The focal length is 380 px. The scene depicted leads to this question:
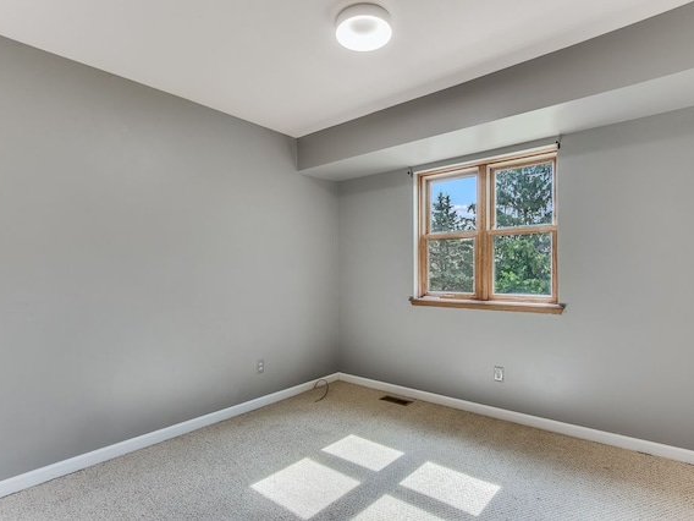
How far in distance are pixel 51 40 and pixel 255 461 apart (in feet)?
8.99

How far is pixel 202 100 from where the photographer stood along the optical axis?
294 centimetres

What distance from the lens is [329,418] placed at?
10.1 feet

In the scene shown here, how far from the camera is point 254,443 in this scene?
2.67 meters

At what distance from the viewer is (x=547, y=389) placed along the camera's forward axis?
280cm

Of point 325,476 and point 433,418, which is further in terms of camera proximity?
point 433,418

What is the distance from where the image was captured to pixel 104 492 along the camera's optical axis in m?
2.11

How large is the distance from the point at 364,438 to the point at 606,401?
1694 millimetres

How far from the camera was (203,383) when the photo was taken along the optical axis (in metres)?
3.01

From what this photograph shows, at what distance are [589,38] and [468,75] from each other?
0.69 metres

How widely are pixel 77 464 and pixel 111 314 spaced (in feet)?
2.95

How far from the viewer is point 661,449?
7.69ft

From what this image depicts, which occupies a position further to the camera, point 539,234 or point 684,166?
point 539,234

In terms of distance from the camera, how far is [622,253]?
251cm

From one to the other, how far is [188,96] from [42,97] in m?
0.89

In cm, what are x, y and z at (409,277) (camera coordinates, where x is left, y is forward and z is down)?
(-61, 362, 16)

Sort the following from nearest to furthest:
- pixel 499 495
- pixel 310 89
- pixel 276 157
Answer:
1. pixel 499 495
2. pixel 310 89
3. pixel 276 157

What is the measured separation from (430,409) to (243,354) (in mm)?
1681

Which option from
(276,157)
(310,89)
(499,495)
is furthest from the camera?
(276,157)

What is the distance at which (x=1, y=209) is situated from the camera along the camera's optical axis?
2142mm

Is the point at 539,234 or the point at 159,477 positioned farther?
the point at 539,234

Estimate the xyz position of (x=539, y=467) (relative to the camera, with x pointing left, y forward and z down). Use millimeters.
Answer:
(-1167, 2257, 1254)

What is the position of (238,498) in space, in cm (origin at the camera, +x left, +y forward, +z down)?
(57, 204, 127)
